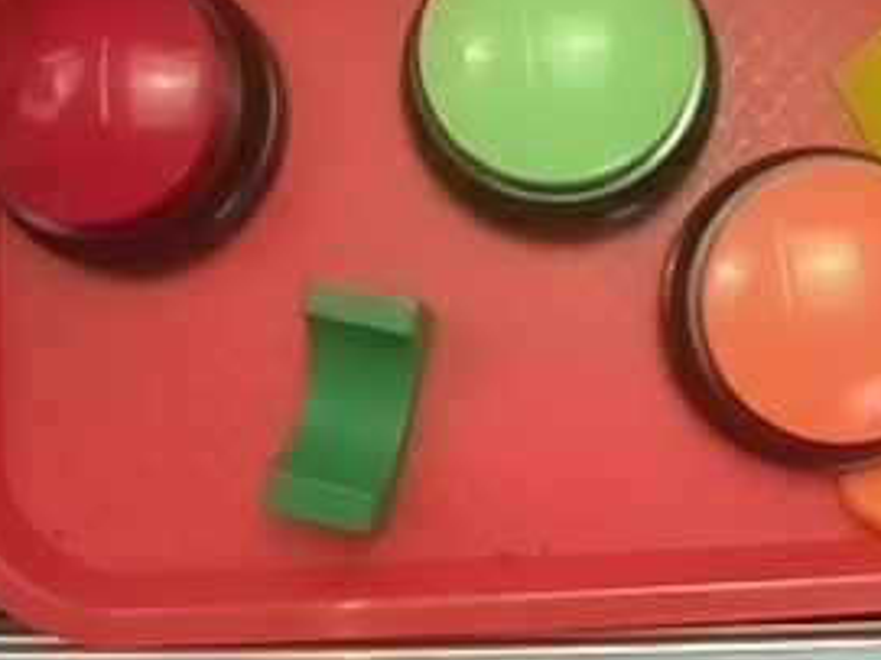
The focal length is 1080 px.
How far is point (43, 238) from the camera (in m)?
0.287
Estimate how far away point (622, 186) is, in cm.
27.9
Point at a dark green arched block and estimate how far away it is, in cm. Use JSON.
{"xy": [355, 408], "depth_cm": 27.8}
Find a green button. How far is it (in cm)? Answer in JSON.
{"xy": [564, 66], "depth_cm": 27.3}
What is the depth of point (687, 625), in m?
0.289
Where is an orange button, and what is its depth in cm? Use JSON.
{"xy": [830, 300], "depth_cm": 26.6}
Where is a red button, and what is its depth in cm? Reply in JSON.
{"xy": [121, 105], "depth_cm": 26.7}
